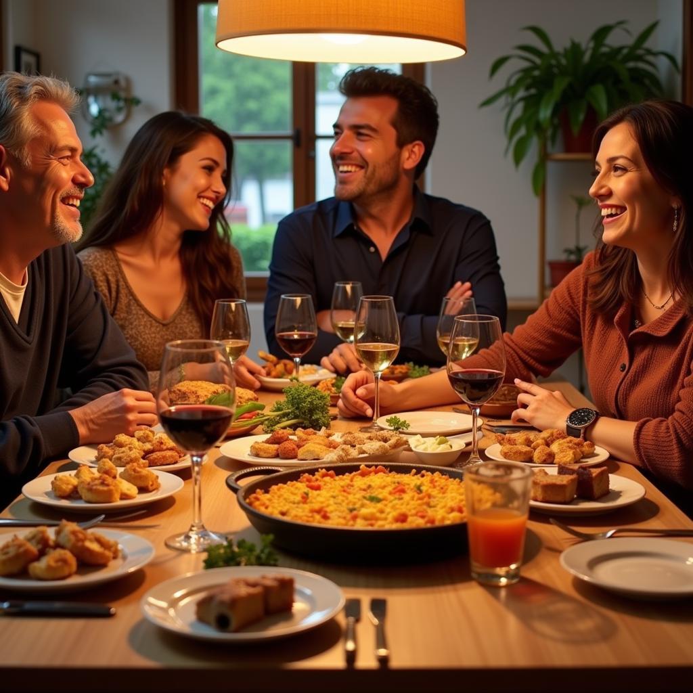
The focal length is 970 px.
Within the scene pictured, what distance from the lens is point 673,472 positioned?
1.81m

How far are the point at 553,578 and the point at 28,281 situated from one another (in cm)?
155

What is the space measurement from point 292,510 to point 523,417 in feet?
2.84

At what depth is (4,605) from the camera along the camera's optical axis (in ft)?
3.58

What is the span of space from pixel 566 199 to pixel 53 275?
145 inches

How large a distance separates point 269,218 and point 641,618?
16.1ft

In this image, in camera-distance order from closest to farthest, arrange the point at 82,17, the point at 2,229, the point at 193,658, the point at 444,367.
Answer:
the point at 193,658 < the point at 2,229 < the point at 444,367 < the point at 82,17

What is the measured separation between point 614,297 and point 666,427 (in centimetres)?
56

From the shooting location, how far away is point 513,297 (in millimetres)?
5500

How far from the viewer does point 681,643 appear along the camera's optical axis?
3.32ft

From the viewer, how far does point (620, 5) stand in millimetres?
5297

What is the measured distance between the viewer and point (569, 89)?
498cm

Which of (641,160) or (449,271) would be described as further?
(449,271)

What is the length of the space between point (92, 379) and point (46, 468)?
2.07 feet

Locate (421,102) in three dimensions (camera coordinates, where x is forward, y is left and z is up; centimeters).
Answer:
(366, -28, 92)

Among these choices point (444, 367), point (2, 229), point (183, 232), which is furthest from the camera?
point (183, 232)

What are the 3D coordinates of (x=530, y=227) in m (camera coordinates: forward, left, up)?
(5.43, -1.03, 0.66)

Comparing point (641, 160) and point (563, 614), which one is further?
point (641, 160)

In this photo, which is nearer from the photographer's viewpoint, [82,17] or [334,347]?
[334,347]

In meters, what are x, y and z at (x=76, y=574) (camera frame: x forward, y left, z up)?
(1.17, 0.32, -0.27)

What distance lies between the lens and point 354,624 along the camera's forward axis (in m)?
1.05

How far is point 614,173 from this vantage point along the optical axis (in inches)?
89.8

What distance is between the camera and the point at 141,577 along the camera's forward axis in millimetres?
1212
